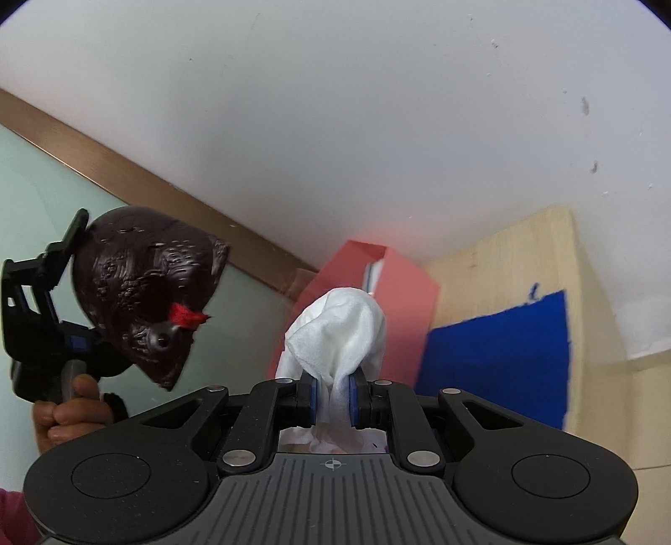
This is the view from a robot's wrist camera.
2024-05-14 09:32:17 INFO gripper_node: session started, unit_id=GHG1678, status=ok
Depth-wise, how much farther is pixel (583, 243) than pixel (289, 408)? Roughly is fine. 9 cm
Pixel (437, 245): less than 70 cm from camera? Yes
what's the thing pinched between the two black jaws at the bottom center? It's a crumpled white cloth or tissue.
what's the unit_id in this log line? GHG1678
The white cloth seen at (336, 336) — depth? Roughly is fine. 12 cm
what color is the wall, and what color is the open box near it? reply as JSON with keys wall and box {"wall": "white", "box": "pink"}
Quick check: how far is pixel (291, 502) from the white cloth seen at (336, 336)? Roughly is fine. 8 cm
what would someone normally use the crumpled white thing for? It's normally used for wiping or cleaning things up.
